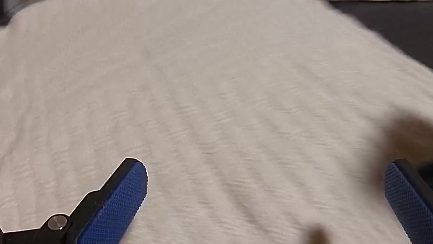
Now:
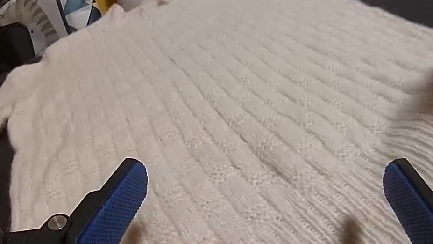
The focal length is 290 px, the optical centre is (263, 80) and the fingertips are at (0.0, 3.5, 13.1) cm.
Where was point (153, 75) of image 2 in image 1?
[124, 69]
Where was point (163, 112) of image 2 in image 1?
[130, 120]
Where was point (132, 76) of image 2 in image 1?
[102, 67]
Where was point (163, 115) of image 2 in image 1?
[129, 125]
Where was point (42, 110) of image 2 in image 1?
[0, 91]
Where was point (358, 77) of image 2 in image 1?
[346, 114]
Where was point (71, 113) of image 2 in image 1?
[30, 102]
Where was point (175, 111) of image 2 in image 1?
[144, 122]
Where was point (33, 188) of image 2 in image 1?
out of view
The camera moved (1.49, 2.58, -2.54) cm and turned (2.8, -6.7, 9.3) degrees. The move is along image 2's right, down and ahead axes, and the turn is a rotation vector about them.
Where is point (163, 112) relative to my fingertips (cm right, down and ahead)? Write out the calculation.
Same point in image 1: (130, 120)
Lens distortion: too large to triangulate
Depth: about 22.0 cm
Right of the camera: about -7.9 cm
Down from the camera: about 2.5 cm
Offset = (right, down, depth) - fingertips = (-7.9, 2.5, 22.0) - (0.0, 3.5, 13.1) = (-7.9, -1.0, 8.9) cm
Between the fingers? no
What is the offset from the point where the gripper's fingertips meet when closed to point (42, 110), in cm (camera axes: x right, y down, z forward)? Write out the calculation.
Same point in image 1: (0, 91)
Lens distortion: too large to triangulate
Depth: about 24.0 cm
Right of the camera: about -23.3 cm
Down from the camera: about 3.2 cm
Offset = (right, down, depth) - fingertips = (-23.3, 3.2, 24.0) - (0.0, 3.5, 13.1) = (-23.3, -0.3, 10.9) cm
Between the fingers? no
